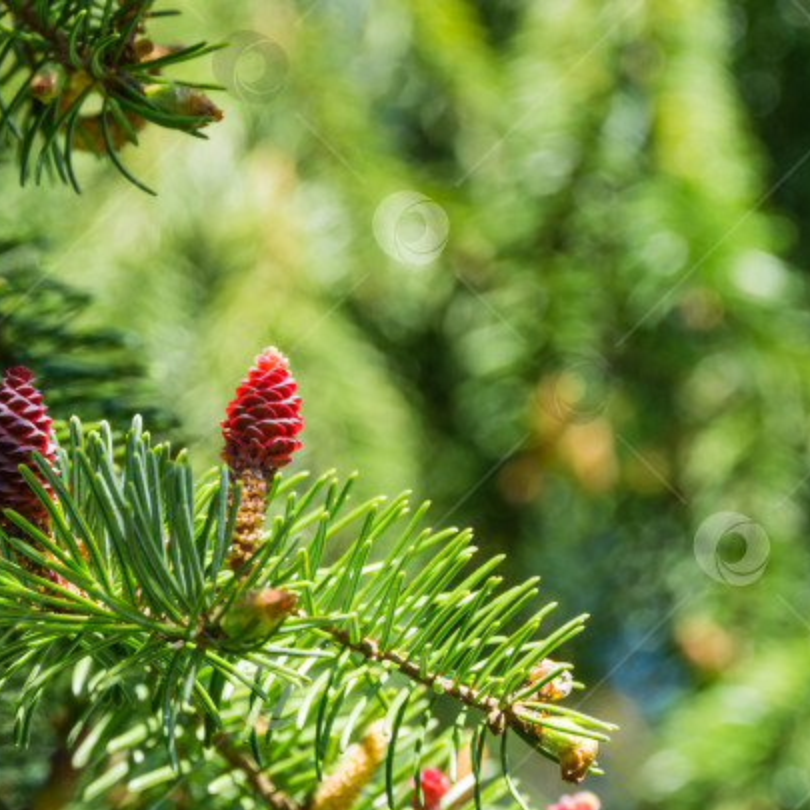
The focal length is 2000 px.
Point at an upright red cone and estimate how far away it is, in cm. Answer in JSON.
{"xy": [259, 443], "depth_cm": 28.0}
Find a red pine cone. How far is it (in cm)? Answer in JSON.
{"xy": [15, 447], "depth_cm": 27.9}
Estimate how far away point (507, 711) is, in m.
0.269
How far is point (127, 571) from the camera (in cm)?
26.6
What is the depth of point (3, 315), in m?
0.376
